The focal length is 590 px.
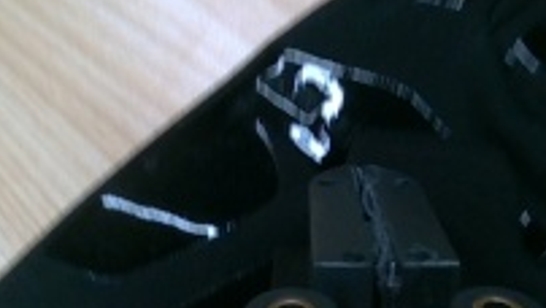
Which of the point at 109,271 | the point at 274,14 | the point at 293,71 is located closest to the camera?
the point at 109,271

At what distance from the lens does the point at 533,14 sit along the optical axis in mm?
144

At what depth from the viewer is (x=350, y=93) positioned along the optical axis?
0.129 metres

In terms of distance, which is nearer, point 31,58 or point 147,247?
point 147,247

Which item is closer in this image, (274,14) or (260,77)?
(260,77)

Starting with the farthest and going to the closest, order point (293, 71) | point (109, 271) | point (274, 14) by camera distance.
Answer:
point (274, 14) > point (293, 71) > point (109, 271)

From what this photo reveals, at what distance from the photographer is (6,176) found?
0.445 ft

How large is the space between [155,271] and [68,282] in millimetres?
15

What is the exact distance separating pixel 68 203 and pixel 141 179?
2.0 centimetres

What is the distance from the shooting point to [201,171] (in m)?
0.120

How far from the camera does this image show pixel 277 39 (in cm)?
13.9

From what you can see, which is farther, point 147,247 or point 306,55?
point 306,55

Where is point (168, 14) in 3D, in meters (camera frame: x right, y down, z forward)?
(-0.027, -0.036, 0.156)

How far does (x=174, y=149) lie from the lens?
0.122 metres

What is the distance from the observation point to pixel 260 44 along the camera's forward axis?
5.79 inches

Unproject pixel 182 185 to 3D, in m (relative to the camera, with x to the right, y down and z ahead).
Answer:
(-0.018, 0.006, 0.118)

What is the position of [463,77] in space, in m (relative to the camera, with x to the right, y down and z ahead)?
(0.043, -0.017, 0.129)

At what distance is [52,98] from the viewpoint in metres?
0.145

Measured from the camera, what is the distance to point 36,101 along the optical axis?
0.475 feet

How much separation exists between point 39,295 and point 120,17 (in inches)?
3.14

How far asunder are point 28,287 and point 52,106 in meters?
0.054

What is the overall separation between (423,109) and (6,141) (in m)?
0.095
